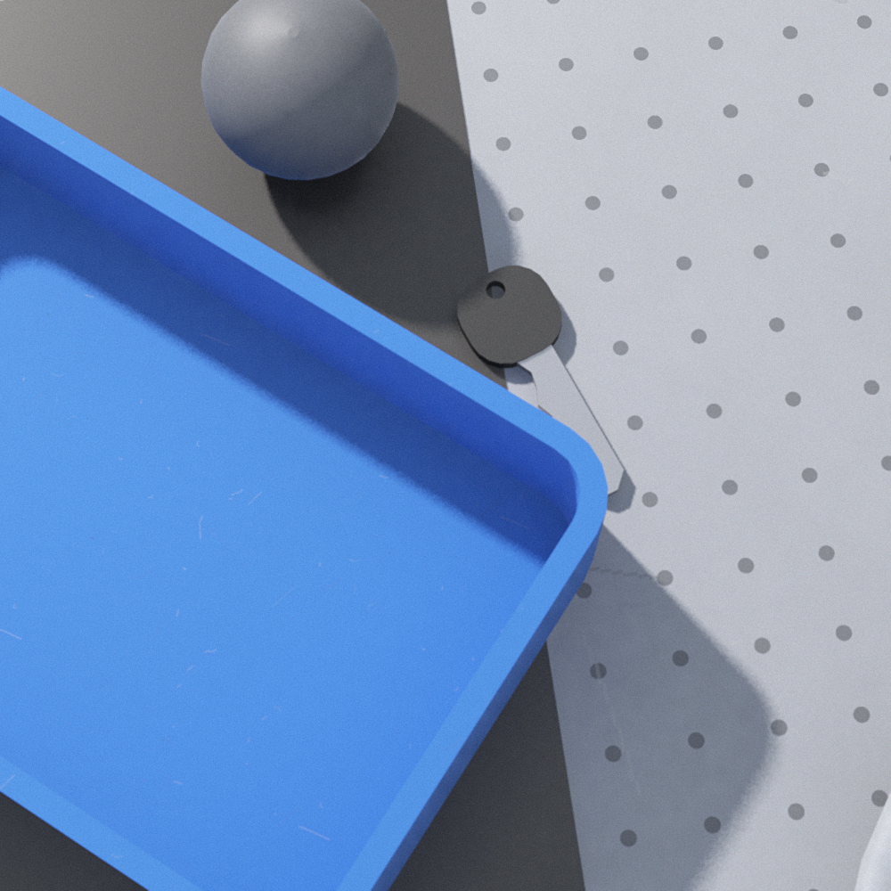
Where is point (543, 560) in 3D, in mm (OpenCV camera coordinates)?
(19, 23, 401)

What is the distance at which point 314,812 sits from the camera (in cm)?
38.6

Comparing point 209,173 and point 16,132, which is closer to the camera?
point 16,132

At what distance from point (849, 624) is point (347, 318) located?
115 millimetres

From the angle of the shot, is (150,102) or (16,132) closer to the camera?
(16,132)

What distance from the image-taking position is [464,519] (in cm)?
40.3

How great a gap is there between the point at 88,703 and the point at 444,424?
87mm

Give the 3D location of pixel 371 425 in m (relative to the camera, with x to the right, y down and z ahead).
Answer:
(-0.015, -0.004, 0.409)

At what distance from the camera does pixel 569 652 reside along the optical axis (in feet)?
1.31

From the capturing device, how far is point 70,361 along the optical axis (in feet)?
1.35

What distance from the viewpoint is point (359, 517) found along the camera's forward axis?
1.323 ft

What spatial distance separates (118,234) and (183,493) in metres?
0.06

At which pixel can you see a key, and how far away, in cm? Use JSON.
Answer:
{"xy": [528, 347], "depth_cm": 41.4}

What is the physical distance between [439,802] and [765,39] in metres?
0.18

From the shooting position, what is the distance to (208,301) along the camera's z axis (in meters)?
0.42

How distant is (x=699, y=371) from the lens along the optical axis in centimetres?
41.6

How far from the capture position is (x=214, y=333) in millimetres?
415
